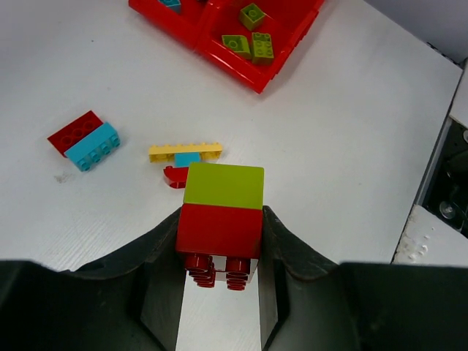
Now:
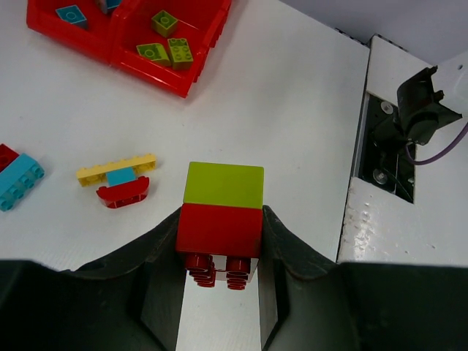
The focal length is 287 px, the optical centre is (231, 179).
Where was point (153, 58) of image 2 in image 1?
[236, 49]
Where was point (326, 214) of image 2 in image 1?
[380, 237]
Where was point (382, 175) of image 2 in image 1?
[450, 209]
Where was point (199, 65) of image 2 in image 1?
[280, 63]
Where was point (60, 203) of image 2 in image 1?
[129, 174]
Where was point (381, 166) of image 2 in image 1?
[450, 199]
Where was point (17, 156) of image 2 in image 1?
[101, 124]
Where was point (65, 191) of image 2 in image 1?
[135, 164]
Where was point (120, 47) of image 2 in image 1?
[208, 35]
